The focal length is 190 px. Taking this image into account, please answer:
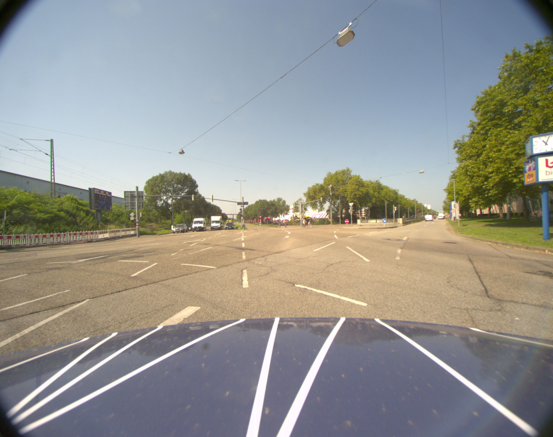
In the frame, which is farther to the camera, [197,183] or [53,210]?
[197,183]

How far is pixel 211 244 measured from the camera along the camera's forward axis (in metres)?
12.3

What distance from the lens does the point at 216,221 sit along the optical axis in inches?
1638

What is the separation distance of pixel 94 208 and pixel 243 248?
2652 cm

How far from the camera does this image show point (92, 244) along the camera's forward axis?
1804cm

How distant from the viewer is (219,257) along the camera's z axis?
8248 mm

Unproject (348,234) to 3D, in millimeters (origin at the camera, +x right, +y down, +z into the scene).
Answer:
(6085, 1216, 16708)

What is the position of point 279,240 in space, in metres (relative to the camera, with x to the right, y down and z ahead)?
(0.12, 1.33, 13.27)

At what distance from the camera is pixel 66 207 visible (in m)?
24.8

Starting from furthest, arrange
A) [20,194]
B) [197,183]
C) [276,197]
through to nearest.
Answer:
1. [276,197]
2. [197,183]
3. [20,194]

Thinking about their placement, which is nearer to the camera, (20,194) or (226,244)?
(226,244)

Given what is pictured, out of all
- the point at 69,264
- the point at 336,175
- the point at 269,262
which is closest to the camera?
the point at 269,262

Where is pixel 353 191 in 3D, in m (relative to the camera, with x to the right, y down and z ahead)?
(21.37, -8.16, 54.78)

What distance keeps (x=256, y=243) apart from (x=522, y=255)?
1193 centimetres

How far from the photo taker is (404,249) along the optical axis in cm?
917

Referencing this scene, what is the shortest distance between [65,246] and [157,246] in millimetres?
10382

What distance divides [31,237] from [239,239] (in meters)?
17.6

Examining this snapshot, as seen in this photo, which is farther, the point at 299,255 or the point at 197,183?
the point at 197,183

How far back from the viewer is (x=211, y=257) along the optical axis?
8.19m

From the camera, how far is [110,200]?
28484 mm

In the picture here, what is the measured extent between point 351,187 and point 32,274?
186 feet

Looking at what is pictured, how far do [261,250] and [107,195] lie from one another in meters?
30.3

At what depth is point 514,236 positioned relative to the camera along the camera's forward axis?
480 inches
